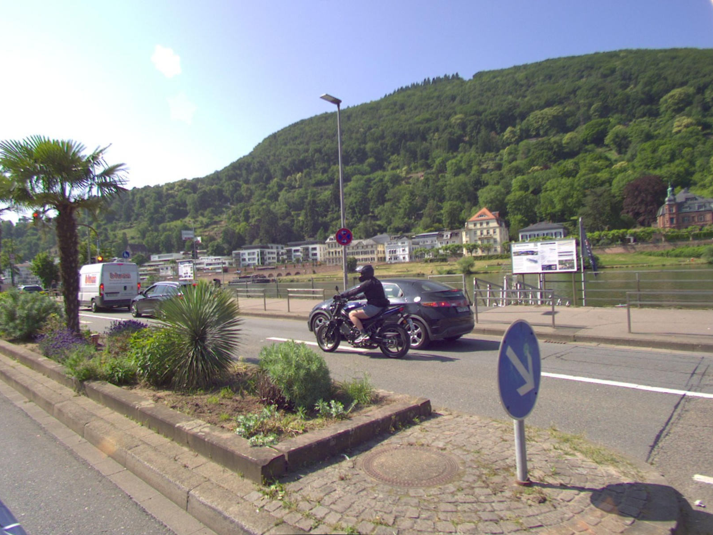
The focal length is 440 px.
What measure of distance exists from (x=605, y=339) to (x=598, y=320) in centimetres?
243

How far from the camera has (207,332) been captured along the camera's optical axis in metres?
13.0

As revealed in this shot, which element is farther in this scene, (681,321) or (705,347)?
(681,321)

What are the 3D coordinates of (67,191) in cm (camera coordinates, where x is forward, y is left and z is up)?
(840, 570, 146)

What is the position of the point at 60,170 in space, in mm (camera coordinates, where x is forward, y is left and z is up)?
(7775, 5409, 1728)

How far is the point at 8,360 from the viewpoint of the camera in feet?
24.1

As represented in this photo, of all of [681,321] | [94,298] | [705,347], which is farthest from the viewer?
[94,298]

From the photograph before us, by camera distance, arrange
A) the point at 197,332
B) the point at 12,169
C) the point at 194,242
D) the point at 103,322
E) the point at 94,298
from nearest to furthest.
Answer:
the point at 12,169, the point at 197,332, the point at 103,322, the point at 94,298, the point at 194,242

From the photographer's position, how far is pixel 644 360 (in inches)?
307

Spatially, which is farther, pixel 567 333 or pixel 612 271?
pixel 612 271

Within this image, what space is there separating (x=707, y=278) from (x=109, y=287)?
23.5 metres

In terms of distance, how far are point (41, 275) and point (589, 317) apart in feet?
170

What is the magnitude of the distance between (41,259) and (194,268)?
28819mm

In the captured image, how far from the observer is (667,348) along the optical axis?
28.8ft

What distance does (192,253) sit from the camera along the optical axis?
2840 centimetres

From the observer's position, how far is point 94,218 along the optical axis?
799cm

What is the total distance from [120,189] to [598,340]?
10.1 meters

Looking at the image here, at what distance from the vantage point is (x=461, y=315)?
9327 millimetres

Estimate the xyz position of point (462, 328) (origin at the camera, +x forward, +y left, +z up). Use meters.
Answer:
(9.14, -2.13, -1.21)

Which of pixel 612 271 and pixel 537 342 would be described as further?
pixel 612 271

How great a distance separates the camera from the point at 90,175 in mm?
7928

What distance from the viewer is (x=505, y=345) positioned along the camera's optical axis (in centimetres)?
958

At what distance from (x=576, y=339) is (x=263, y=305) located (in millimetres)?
15429
